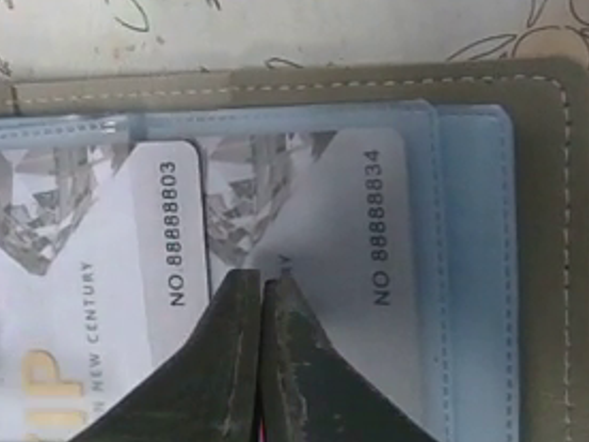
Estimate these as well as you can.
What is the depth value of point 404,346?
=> 5.9 inches
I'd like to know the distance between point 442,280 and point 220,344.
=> 1.9 inches
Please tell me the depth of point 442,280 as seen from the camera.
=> 5.7 inches
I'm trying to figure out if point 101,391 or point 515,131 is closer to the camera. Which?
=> Point 515,131
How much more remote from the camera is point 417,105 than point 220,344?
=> 1.3 inches
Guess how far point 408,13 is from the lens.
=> 5.6 inches
